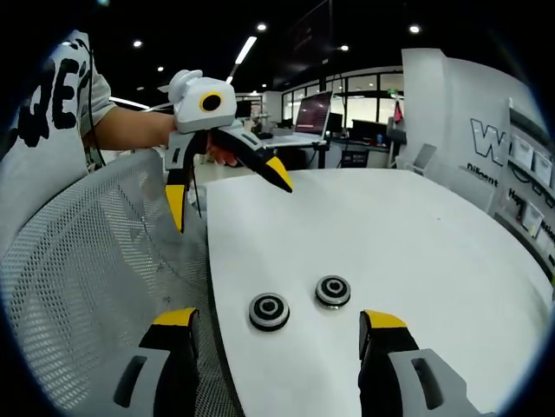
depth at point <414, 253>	0.275 meters
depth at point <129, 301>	0.118 meters
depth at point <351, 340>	0.155 meters
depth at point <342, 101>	3.161 meters
